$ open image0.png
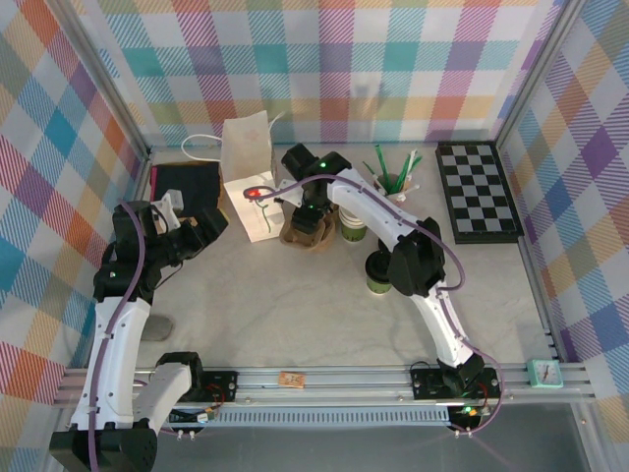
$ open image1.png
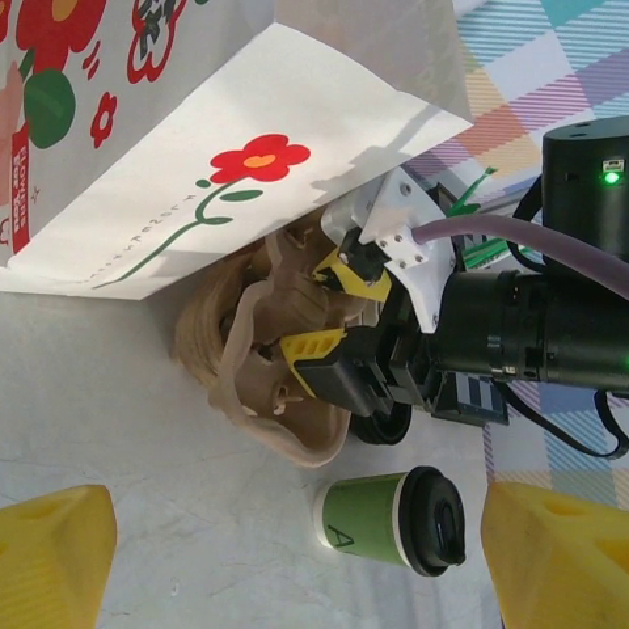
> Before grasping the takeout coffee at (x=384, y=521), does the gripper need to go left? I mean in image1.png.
No.
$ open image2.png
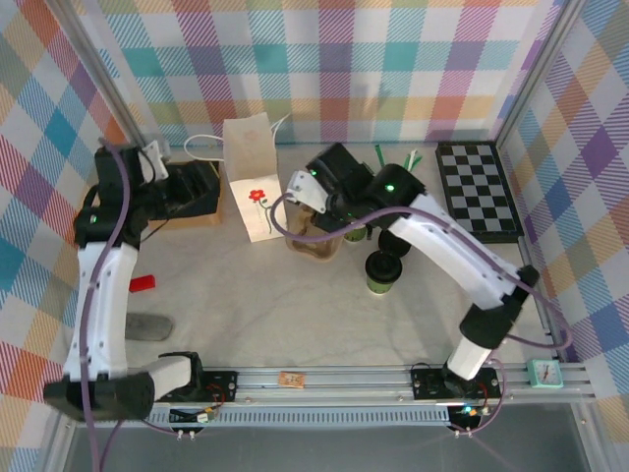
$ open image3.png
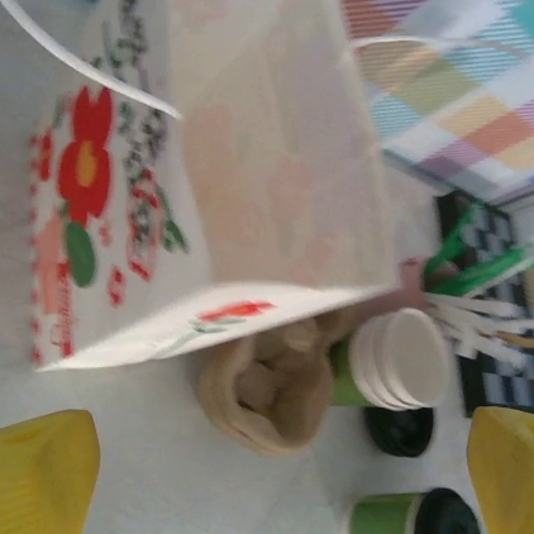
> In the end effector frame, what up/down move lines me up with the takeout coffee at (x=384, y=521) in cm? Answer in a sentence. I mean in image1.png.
On the wrist cam picture, the takeout coffee at (x=384, y=521) is away from where the fingers aim, vertically, by 26.5 cm down.
